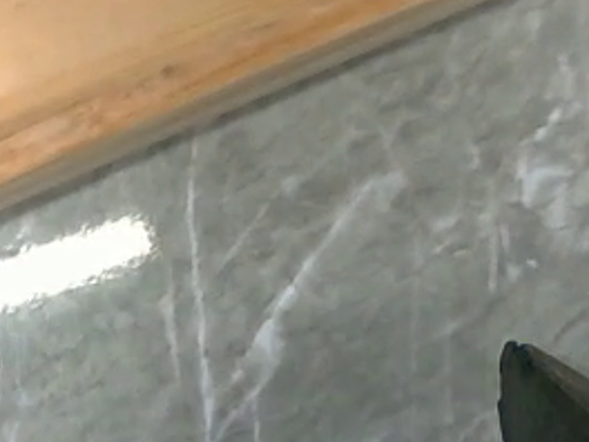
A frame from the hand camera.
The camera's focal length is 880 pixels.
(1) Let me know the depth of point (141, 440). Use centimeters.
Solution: 35.5
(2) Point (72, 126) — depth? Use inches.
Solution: 12.2
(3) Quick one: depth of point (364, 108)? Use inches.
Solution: 15.0
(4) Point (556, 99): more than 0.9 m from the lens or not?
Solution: no
